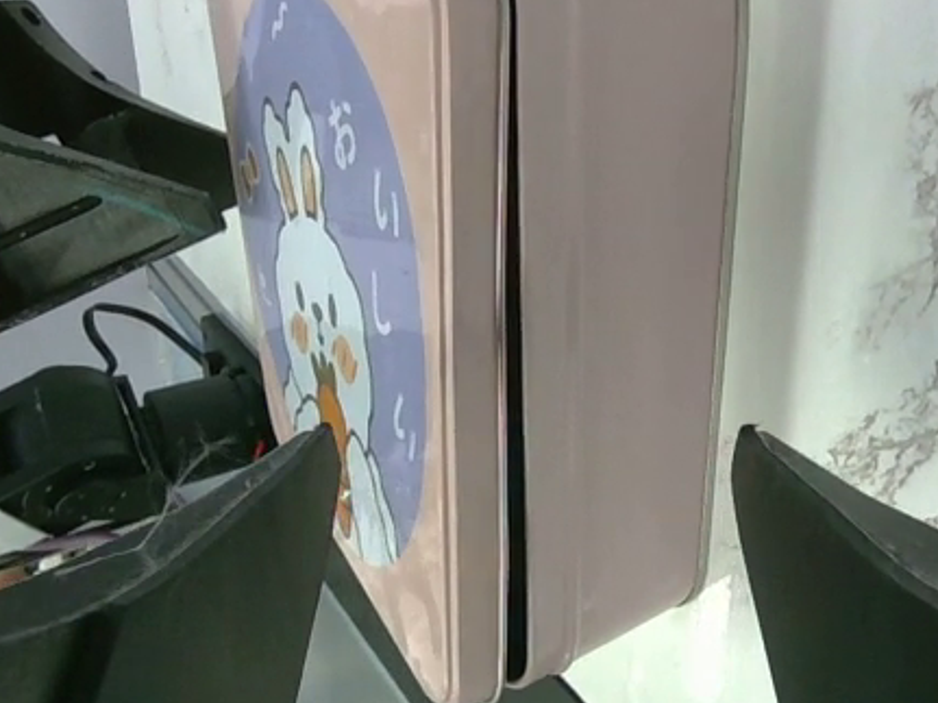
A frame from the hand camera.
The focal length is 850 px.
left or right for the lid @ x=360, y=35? left
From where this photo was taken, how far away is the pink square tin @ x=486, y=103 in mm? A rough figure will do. 150mm
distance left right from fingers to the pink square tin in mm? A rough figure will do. left by 7mm
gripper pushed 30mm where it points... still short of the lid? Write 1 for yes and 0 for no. 1
